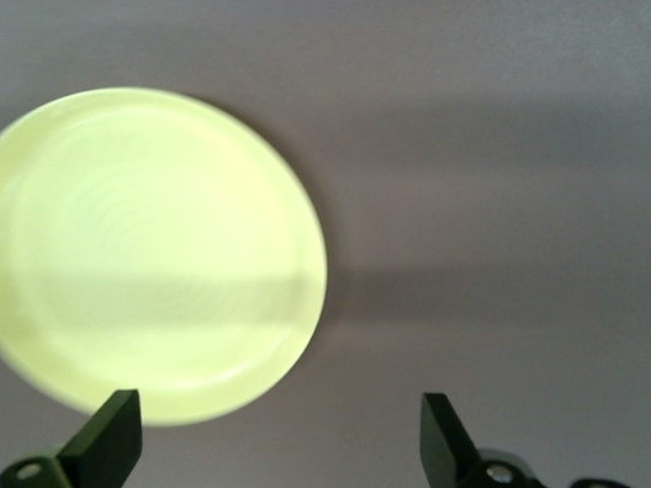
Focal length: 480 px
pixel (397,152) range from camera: 243 mm
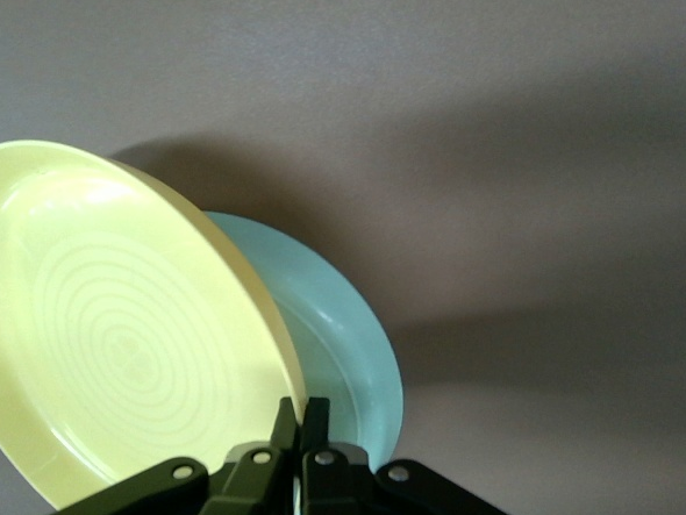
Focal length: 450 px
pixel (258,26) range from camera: 167 mm
